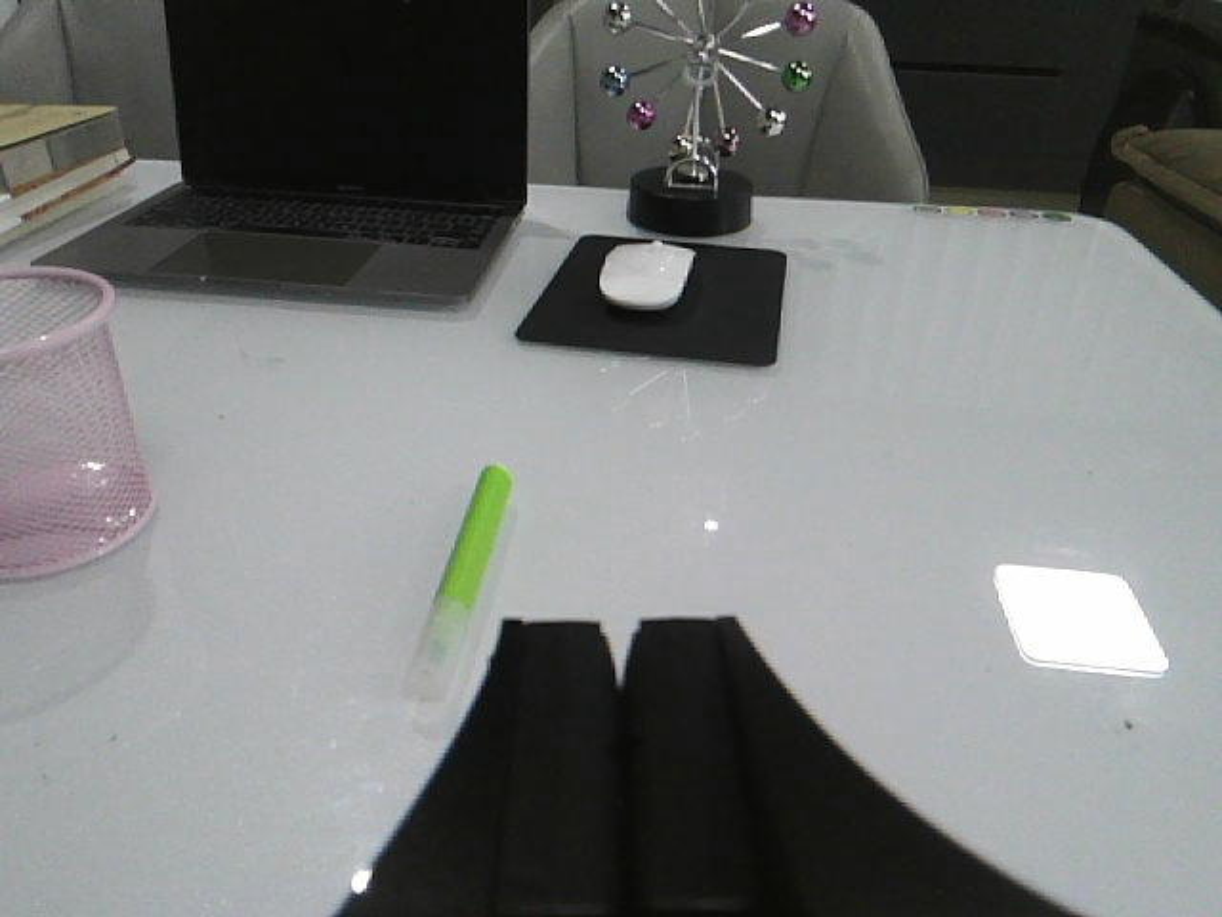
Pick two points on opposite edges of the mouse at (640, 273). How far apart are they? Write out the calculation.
Actual size: about 5.7 cm
Edge pixels: (604, 265), (683, 284)
Apparent size = sqrt((683 - 604)^2 + (284 - 265)^2) = 81 px
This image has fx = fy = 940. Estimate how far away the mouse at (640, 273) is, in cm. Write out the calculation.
Depth = focal length * actual size / apparent size = 940 * 5.7 / 81 = 66.1 cm
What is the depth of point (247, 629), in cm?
35.9
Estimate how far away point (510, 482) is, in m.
0.433
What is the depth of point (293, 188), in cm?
81.5
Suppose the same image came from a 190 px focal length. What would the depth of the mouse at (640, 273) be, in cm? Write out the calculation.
Depth = focal length * actual size / apparent size = 190 * 5.7 / 81 = 13.4 cm
